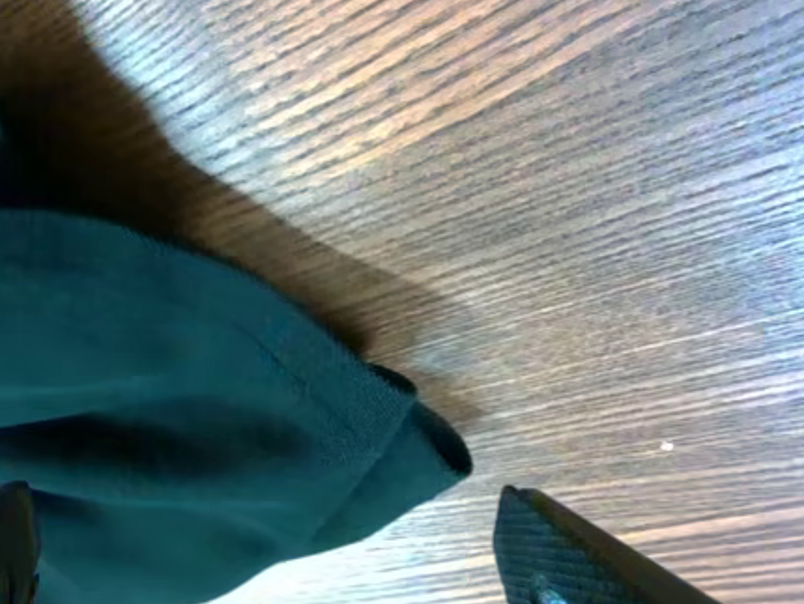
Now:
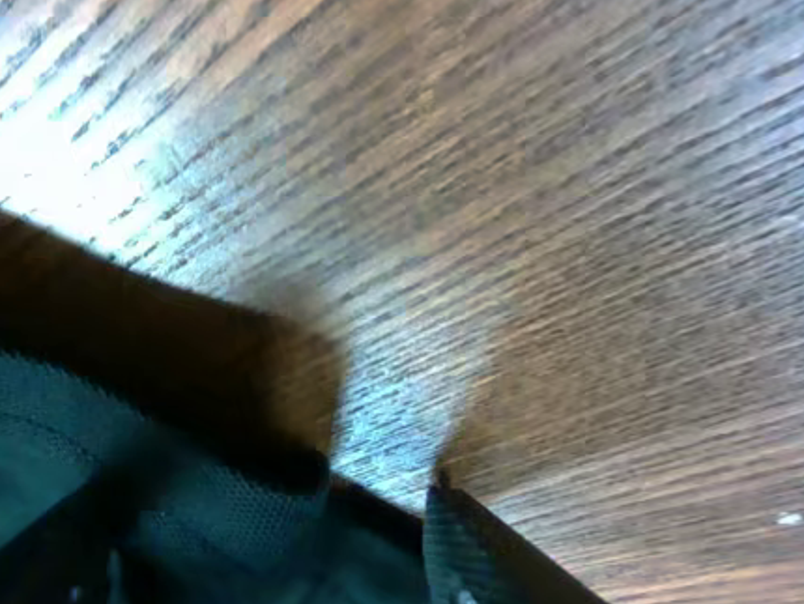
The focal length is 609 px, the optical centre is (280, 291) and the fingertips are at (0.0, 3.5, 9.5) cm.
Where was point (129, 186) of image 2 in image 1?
[327, 190]
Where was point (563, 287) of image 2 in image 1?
[567, 289]
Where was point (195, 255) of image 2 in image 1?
[356, 236]
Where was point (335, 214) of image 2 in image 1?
[448, 226]
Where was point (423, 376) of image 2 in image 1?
[473, 331]
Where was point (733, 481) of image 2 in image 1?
[641, 418]
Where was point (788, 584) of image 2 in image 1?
[662, 489]
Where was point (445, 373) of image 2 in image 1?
[487, 330]
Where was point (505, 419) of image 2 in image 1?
[516, 364]
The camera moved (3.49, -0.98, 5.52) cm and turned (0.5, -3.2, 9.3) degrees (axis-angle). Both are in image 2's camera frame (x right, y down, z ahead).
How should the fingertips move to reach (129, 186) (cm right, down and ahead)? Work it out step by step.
In image 1: (327, 190)
Lens distortion: small
Corrected for the turn = (327, 190) rotated by (-0.5, 3.2, -9.3) degrees = (345, 186)
Parallax in x = 345 - 129 = 216 px
Pixels from centre = 345 - 280 = 65 px
Depth = (focal length * move right - pixels from centre * move ahead) / parallax = (609 * 3.49 - 65 * 5.52) / 216 = (2125.41 - 358.8) / 216 = 1766.61 / 216 = 8.2 cm
Right of the camera = (x - centre x) * depth / focal length = (129 - 280) * 8.2 / 609 = -2.0 cm
Down from the camera = (y - centre y) * depth / focal length = (186 - 291) * 8.2 / 609 = -1.4 cm
Offset = (right, down, depth) - fingertips = (-2.0, -1.4, 8.2) - (0.0, 3.5, 9.5) = (-2.0, -4.9, -1.3) cm
If I closed now, would that point be between the fingertips? no
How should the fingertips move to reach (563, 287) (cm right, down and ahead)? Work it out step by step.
In image 1: (567, 289)
Lens distortion: small
Corrected for the turn = (567, 289) rotated by (-0.5, 3.2, -9.3) degrees = (606, 244)
Parallax in x = 606 - 563 = 43 px
Pixels from centre = 606 - 280 = 326 px
Depth = (focal length * move right - pixels from centre * move ahead) / parallax = (609 * 3.49 - 326 * 5.52) / 43 = (2125.41 - 1799.52) / 43 = 325.89 / 43 = 7.6 cm
Right of the camera = (x - centre x) * depth / focal length = (563 - 280) * 7.6 / 609 = 3.5 cm
Down from the camera = (y - centre y) * depth / focal length = (287 - 291) * 7.6 / 609 = 0.0 cm
Offset = (right, down, depth) - fingertips = (3.5, 0.0, 7.6) - (0.0, 3.5, 9.5) = (3.5, -3.5, -1.9) cm
If I closed now, would that point be between the fingertips? no
